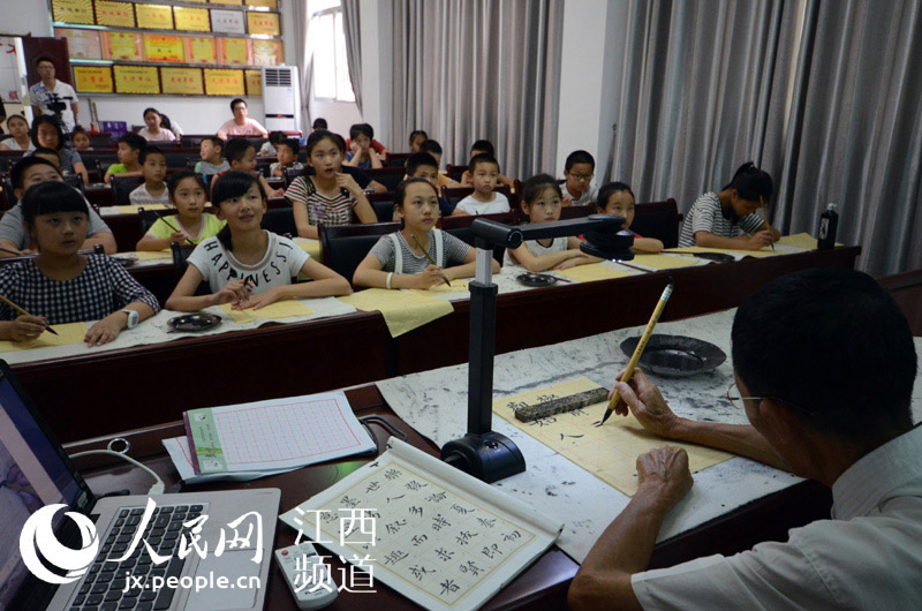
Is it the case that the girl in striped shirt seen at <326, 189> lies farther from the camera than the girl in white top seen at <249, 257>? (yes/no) Yes
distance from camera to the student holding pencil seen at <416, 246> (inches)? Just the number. 119.4
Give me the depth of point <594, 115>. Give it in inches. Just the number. 212.8
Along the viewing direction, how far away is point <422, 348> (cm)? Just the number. 251.4
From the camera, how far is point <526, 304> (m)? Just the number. 2.639
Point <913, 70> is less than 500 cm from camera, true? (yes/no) Yes
